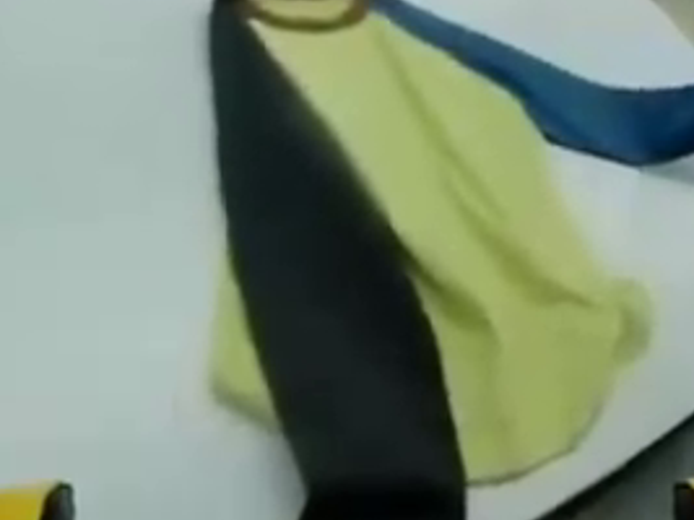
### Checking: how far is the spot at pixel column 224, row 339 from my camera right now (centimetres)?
roughly 28.0 cm

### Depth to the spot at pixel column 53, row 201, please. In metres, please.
roughly 0.297 m

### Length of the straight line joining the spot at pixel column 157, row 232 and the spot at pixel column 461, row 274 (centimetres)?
roughly 18.2 cm

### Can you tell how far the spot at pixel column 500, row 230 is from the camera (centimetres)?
roughly 35.8 cm

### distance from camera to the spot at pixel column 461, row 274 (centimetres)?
roughly 32.8 cm

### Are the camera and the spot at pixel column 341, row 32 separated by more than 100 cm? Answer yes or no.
no

